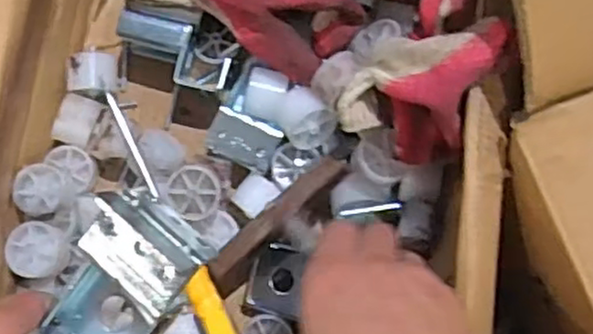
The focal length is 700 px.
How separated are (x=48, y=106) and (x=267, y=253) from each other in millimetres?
179

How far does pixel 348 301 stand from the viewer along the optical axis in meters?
0.33

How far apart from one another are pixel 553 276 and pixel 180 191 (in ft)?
0.73

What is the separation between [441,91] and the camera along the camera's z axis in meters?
0.37

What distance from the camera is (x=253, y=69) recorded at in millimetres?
482

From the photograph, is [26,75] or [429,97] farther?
[26,75]

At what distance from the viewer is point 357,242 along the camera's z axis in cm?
37.3

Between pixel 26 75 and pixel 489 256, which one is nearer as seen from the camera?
pixel 489 256

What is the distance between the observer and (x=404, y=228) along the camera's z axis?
1.526 ft

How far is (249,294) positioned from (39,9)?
234mm

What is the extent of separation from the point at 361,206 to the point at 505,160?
0.10 meters

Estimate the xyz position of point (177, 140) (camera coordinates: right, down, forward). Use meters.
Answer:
(-0.085, -0.019, 0.496)

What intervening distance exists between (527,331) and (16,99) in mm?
364

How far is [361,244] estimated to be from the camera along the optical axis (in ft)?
1.23

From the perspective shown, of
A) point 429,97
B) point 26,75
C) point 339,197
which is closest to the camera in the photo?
point 429,97

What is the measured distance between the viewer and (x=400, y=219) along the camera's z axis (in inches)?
18.60

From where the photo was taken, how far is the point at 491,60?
370mm

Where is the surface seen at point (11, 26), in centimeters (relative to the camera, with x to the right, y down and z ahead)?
(-15.7, -7.7, 37.0)

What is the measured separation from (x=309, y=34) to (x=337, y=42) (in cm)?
1.9

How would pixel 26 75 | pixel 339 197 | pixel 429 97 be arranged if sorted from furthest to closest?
pixel 339 197
pixel 26 75
pixel 429 97

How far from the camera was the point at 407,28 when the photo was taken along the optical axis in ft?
1.57

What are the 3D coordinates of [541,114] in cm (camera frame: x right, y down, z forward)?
(12.5, -2.7, 36.9)

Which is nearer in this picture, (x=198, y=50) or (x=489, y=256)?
(x=489, y=256)
